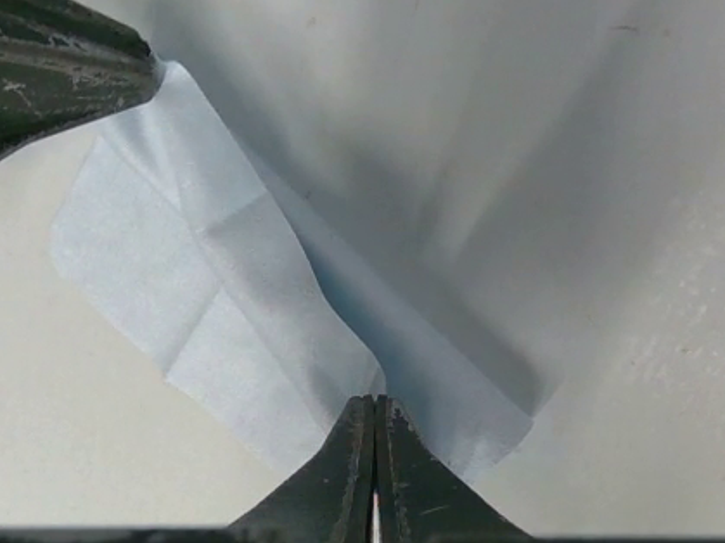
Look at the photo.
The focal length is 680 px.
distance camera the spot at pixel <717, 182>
141 mm.

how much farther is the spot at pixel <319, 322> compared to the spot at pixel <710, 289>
28 mm.

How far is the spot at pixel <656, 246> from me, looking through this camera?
147 mm.

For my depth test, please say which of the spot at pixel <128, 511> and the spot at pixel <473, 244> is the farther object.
The spot at pixel <128, 511>.

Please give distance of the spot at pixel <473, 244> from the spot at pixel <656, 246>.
41 mm.

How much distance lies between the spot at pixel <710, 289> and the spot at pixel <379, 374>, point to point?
80 mm.

